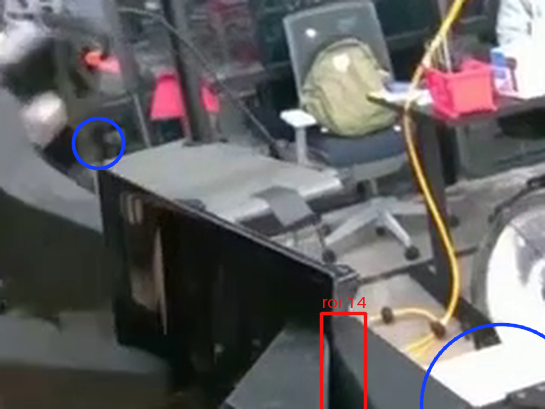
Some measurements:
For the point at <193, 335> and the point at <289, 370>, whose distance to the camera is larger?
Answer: My answer is the point at <193, 335>.
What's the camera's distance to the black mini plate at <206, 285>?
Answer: I'd estimate 0.128 metres.
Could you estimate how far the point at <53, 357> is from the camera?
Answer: Approximately 0.141 metres.
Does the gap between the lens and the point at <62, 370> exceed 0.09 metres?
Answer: Yes
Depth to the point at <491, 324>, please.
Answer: That's 1.934 metres.
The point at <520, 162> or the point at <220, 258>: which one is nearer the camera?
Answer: The point at <220, 258> is closer to the camera.
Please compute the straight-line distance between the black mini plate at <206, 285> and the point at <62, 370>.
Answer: Around 0.038 metres, point to point.
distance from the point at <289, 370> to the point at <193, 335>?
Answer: Approximately 0.053 metres.
